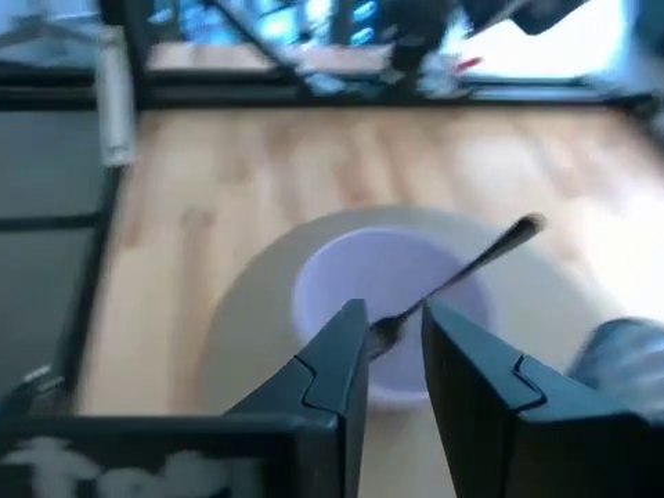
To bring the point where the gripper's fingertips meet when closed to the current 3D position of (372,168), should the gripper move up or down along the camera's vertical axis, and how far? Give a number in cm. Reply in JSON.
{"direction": "up", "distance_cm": 11.7}

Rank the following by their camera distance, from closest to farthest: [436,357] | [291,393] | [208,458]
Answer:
[208,458] < [291,393] < [436,357]

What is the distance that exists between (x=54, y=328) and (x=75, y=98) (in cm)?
30.6

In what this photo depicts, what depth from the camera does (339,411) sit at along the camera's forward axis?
58mm

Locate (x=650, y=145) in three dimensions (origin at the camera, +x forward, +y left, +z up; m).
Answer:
(0.630, -0.473, 0.153)

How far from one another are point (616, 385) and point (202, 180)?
17.16 inches

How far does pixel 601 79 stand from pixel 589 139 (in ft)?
0.537

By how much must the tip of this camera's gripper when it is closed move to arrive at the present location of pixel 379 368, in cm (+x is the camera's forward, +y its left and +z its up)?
(25.5, -2.1, -7.9)

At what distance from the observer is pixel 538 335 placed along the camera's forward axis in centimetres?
40.6

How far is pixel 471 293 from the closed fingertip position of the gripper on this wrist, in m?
0.258

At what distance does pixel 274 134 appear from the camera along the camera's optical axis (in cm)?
58.0

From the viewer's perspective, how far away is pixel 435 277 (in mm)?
371

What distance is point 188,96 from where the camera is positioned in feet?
1.949

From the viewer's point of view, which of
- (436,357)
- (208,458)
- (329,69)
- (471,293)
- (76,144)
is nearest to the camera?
(208,458)

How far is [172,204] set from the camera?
0.487 m

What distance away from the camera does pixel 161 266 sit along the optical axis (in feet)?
1.418

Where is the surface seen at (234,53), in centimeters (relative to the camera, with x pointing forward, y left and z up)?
(69.3, 14.8, 29.9)

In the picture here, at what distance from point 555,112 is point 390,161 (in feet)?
1.011

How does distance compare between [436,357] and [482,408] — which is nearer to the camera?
[482,408]

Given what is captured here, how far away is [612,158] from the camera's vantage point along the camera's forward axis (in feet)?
1.977

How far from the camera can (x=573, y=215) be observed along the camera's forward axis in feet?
1.703

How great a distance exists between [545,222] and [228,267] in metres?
0.358

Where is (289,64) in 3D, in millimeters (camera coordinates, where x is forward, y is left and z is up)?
(581, 53, 238)

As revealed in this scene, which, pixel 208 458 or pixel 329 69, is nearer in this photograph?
pixel 208 458

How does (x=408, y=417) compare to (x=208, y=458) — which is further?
(x=408, y=417)

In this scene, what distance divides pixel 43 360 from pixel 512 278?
43.8 centimetres

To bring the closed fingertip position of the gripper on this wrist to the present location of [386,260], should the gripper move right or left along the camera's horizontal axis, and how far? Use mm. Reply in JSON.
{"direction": "right", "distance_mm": 29}
